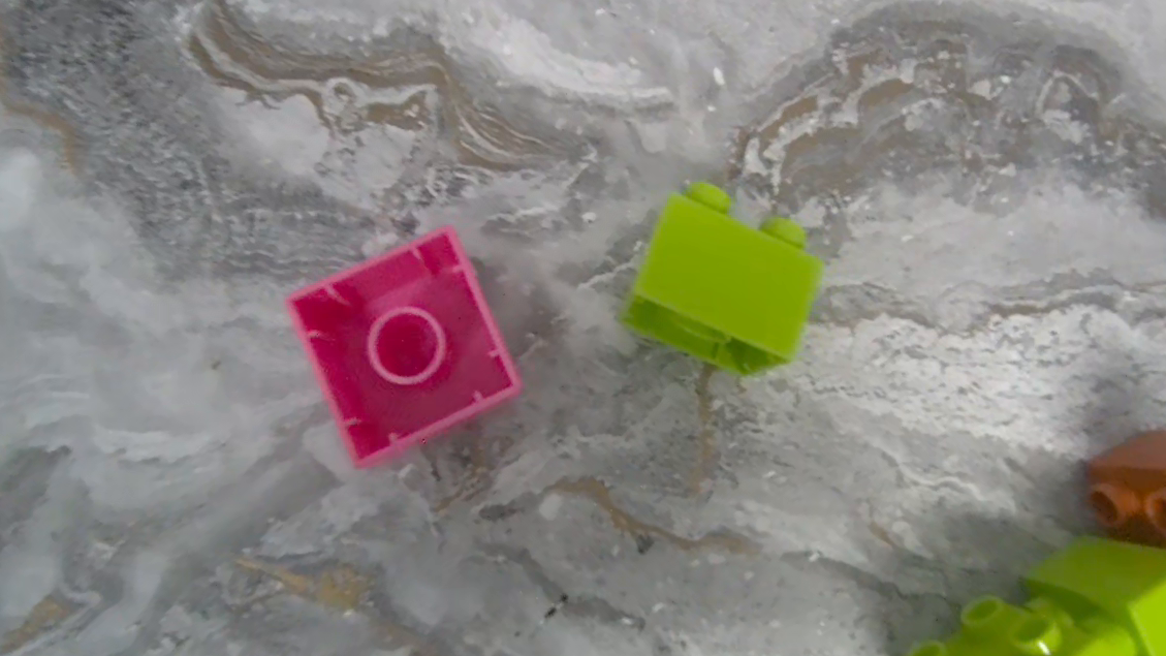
the lime green square brick at column 725, row 286 width estimate: 3.1 cm
camera-to-lime green square brick at column 725, row 286 distance: 12.5 cm
